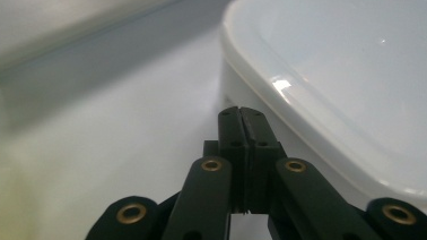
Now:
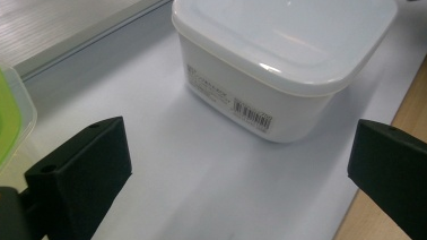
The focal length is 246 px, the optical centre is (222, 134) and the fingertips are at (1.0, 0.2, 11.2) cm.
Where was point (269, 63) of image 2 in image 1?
[340, 138]
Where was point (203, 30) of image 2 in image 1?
[258, 67]
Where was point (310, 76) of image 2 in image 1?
[393, 174]
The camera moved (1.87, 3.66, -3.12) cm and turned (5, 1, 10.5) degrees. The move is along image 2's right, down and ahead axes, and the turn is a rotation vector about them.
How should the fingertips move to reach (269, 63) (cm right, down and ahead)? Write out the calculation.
In image 1: (340, 138)
Lens distortion: small
Without the rotation = (340, 138) rotated by (-5, -1, -10.5) degrees = (336, 138)
Shift in y = 138 - 63 = 75 px
Pixels from centre = 138 - 134 = 4 px
Depth = (focal length * move down - pixels from centre * move ahead) / shift = (246 * 3.66 - 4 * (-3.12)) / 75 = (900.36 - (-12.48)) / 75 = 912.84 / 75 = 12.2 cm
Right of the camera = (x - centre x) * depth / focal length = (269 - 222) * 12.2 / 246 = 2.3 cm
Down from the camera = (y - centre y) * depth / focal length = (63 - 134) * 12.2 / 246 = -3.5 cm
Offset = (right, down, depth) - fingertips = (2.3, -3.5, 12.2) - (1.0, 0.2, 11.2) = (1.3, -3.7, 1.0) cm
Would closing now pinch that exact spot? no
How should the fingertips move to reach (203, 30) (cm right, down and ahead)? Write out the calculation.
In image 1: (258, 67)
Lens distortion: small
Without the rotation = (258, 67) rotated by (-5, -1, -10.5) degrees = (242, 85)
Shift in y = 85 - 30 = 55 px
Pixels from centre = 85 - 134 = -49 px
Depth = (focal length * move down - pixels from centre * move ahead) / shift = (246 * 3.66 - (-49) * (-3.12)) / 55 = (900.36 - 152.88) / 55 = 747.48 / 55 = 13.6 cm
Right of the camera = (x - centre x) * depth / focal length = (203 - 222) * 13.6 / 246 = -1.1 cm
Down from the camera = (y - centre y) * depth / focal length = (30 - 134) * 13.6 / 246 = -5.7 cm
Offset = (right, down, depth) - fingertips = (-1.1, -5.7, 13.6) - (1.0, 0.2, 11.2) = (-2.1, -5.9, 2.4) cm
Would closing now pinch that exact spot? no
